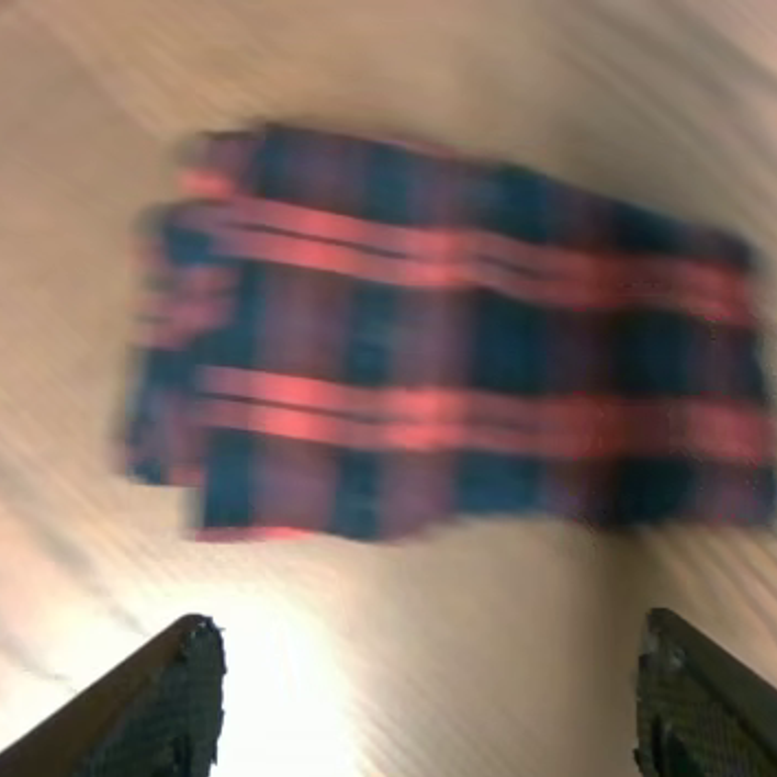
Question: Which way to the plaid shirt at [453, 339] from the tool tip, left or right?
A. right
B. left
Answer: A

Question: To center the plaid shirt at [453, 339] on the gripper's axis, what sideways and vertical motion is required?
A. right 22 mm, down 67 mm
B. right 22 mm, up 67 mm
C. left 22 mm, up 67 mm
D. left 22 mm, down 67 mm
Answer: A

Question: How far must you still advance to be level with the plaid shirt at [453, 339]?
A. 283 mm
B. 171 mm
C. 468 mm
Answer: A

